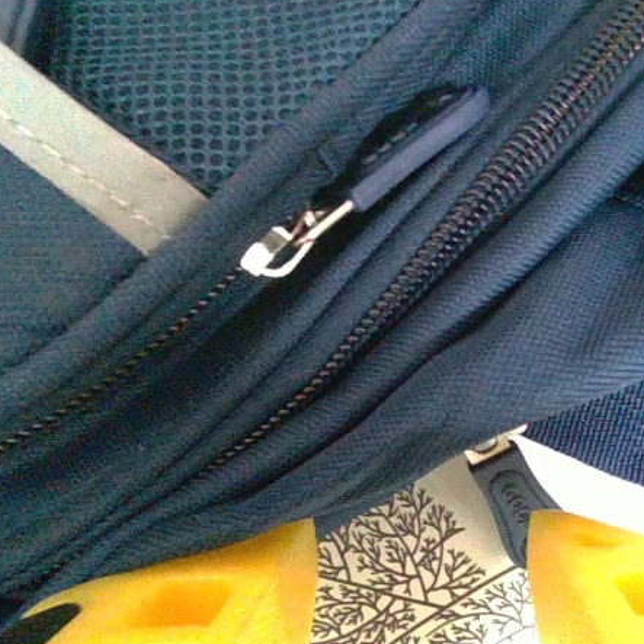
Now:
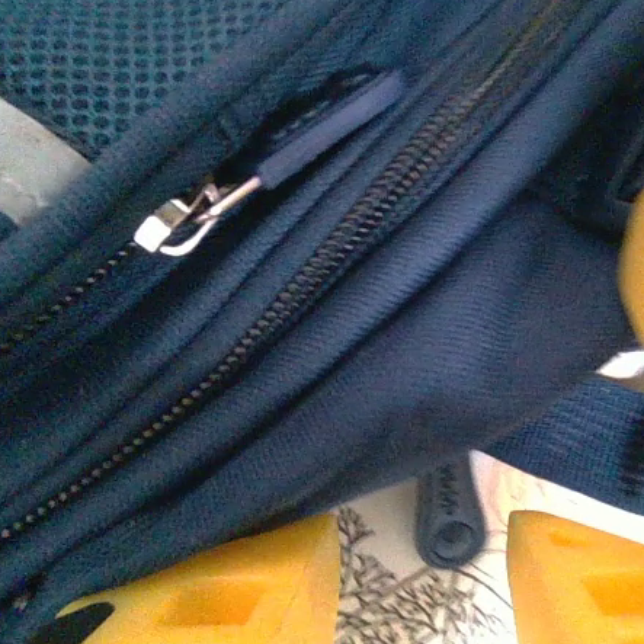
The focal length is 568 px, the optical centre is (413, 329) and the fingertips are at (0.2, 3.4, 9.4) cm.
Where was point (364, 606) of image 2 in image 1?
[455, 600]
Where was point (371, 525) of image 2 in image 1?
[460, 523]
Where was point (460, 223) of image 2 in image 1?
[542, 233]
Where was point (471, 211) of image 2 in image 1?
[554, 221]
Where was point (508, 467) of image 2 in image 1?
[591, 468]
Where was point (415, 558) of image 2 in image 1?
[502, 556]
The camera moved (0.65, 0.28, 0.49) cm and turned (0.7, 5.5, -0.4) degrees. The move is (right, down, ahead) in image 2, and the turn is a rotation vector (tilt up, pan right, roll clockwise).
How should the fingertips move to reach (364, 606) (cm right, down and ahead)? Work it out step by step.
In image 1: (455, 600)
Lens distortion: small
Without the rotation = (455, 600) rotated by (-0.7, -5.5, 0.4) degrees = (399, 608)
Parallax in x = 399 - 364 = 35 px
Pixels from centre = 399 - 413 = -14 px
Depth = (focal length × move right - pixels from centre × move ahead) / parallax = (568 × 0.65 - (-14) × 0.49) / 35 = (369.2 - (-6.86)) / 35 = 376.06 / 35 = 10.7 cm
Right of the camera = (x - centre x) × depth / focal length = (364 - 413) × 10.7 / 568 = -0.9 cm
Down from the camera = (y - centre y) × depth / focal length = (606 - 329) × 10.7 / 568 = 5.2 cm
Offset = (right, down, depth) - fingertips = (-0.9, 5.2, 10.7) - (0.2, 3.4, 9.4) = (-1.1, 1.8, 1.3) cm
If I closed now, would that point be between the fingertips? no
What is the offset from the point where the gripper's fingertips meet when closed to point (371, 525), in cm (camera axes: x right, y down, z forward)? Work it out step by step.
In image 1: (460, 523)
Lens distortion: small
Without the rotation = (460, 523) rotated by (-0.7, -5.5, 0.4) degrees = (404, 530)
Parallax in x = 404 - 371 = 33 px
Pixels from centre = 404 - 413 = -9 px
Depth = (focal length × move right - pixels from centre × move ahead) / parallax = (568 × 0.65 - (-9) × 0.49) / 33 = (369.2 - (-4.41)) / 33 = 373.61 / 33 = 11.3 cm
Right of the camera = (x - centre x) × depth / focal length = (371 - 413) × 11.3 / 568 = -0.8 cm
Down from the camera = (y - centre y) × depth / focal length = (525 - 329) × 11.3 / 568 = 3.9 cm
Offset = (right, down, depth) - fingertips = (-0.8, 3.9, 11.3) - (0.2, 3.4, 9.4) = (-1.0, 0.5, 1.9) cm
If I closed now, would that point be between the fingertips? no
